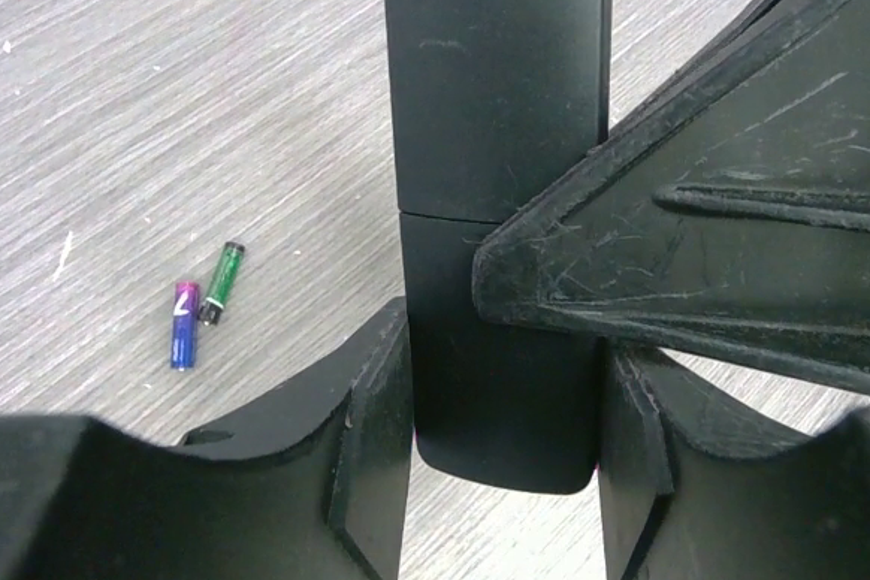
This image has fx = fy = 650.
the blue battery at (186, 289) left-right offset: left: 16cm
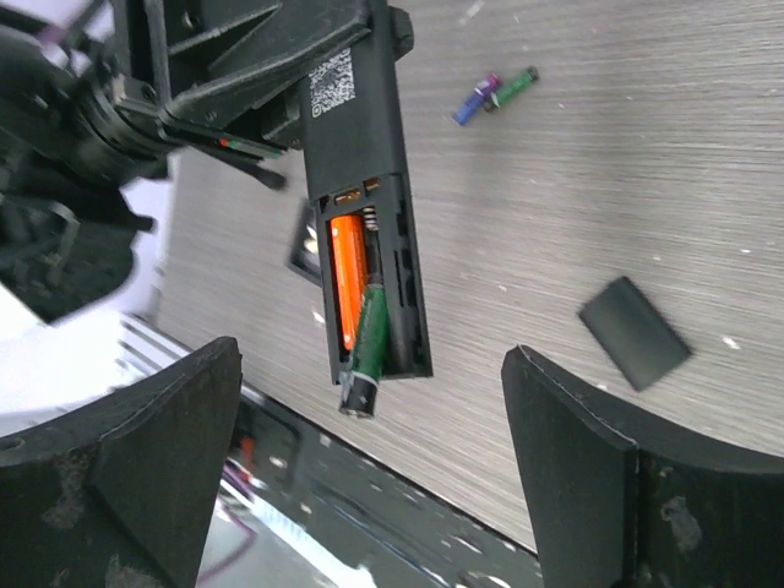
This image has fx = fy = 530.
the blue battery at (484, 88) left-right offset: right: 8cm
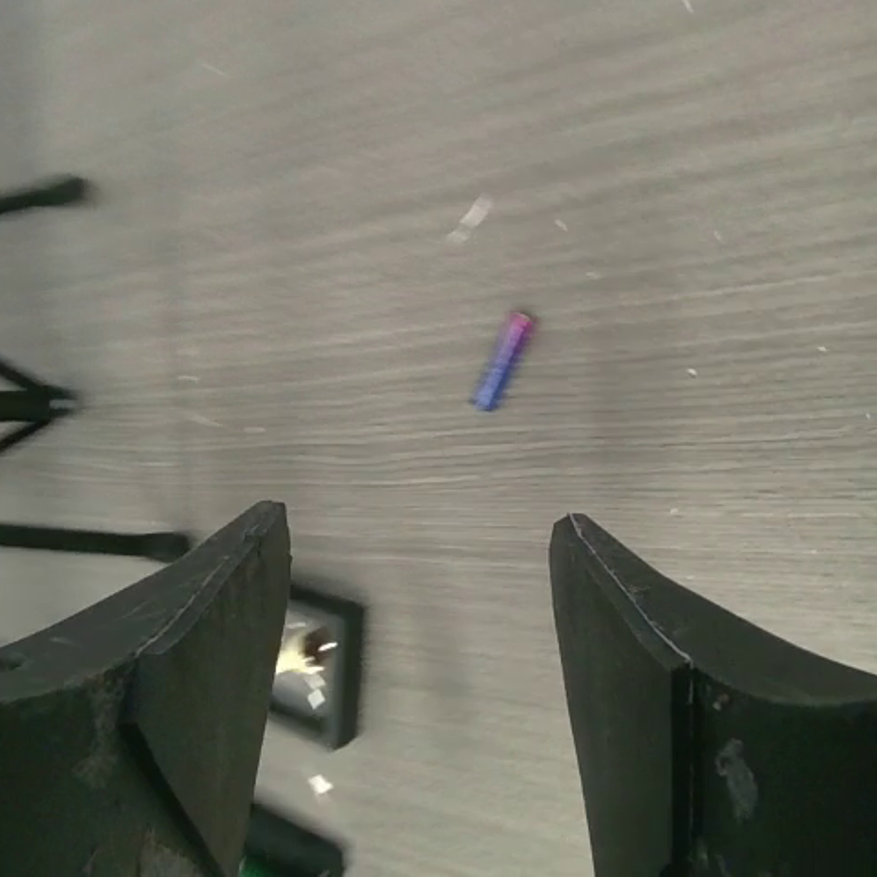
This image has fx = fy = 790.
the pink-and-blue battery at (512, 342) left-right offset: right: 3cm
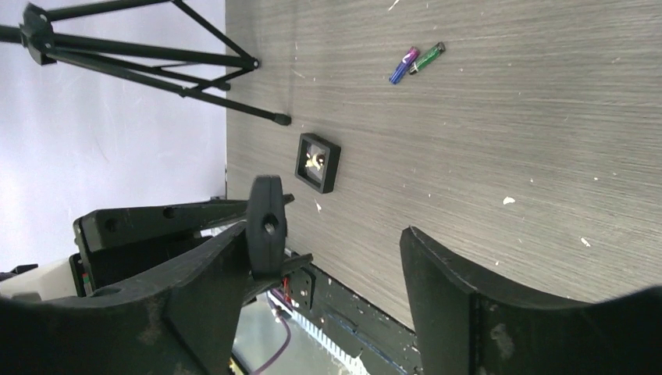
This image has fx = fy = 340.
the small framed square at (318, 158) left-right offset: left: 2cm
